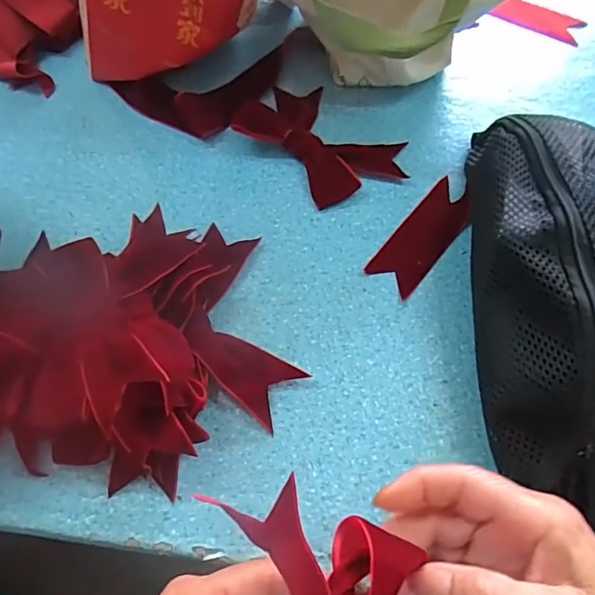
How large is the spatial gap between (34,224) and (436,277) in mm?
306

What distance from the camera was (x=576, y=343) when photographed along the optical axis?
0.824ft

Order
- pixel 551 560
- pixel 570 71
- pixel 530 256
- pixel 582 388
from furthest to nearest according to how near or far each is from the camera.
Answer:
pixel 570 71 → pixel 530 256 → pixel 582 388 → pixel 551 560

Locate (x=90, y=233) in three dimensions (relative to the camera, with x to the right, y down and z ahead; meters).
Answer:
(-0.160, -0.049, 0.377)

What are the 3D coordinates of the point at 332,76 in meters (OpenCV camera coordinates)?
(0.031, -0.199, 0.446)

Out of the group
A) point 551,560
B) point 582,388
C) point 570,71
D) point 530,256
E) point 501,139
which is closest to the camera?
point 551,560

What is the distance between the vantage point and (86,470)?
11.51 inches

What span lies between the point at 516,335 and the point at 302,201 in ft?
0.620

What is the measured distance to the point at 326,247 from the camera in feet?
1.204

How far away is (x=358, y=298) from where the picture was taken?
0.347 m

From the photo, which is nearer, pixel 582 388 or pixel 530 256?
pixel 582 388

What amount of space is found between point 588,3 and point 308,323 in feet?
1.497

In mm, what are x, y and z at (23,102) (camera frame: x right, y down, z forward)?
(-246, -175, 441)

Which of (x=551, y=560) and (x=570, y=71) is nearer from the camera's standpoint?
(x=551, y=560)

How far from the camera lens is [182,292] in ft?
1.014

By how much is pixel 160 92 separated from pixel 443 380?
33.7cm

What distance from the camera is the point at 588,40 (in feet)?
1.537

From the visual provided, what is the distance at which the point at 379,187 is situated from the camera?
0.392m

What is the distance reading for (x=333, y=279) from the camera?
35.4 cm

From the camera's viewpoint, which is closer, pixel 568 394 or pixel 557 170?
pixel 568 394

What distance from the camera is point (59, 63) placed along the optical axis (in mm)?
460

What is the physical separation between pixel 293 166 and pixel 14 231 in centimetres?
22.1

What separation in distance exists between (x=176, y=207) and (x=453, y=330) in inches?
8.98
